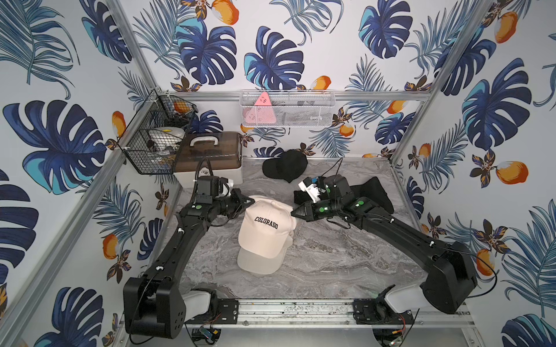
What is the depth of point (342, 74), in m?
0.898
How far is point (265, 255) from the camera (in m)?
0.711
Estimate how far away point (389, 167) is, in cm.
122.9
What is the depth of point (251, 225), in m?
0.756
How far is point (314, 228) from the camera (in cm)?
96.7
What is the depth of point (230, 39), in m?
0.787
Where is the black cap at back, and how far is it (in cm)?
(294, 162), 119.0 cm
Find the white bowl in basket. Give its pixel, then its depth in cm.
(169, 139), 81.8 cm
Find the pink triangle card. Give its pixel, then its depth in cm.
(262, 112), 90.5 cm
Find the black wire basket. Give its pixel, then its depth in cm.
(153, 145), 85.3 cm
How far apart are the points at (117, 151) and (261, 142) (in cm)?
65.4
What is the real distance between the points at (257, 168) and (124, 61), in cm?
70.2
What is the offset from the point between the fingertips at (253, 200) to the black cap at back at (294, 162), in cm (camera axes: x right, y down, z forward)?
17.6, -18.3, 38.3
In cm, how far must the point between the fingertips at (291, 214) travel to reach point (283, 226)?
5.1
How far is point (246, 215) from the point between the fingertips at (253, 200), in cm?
6.2
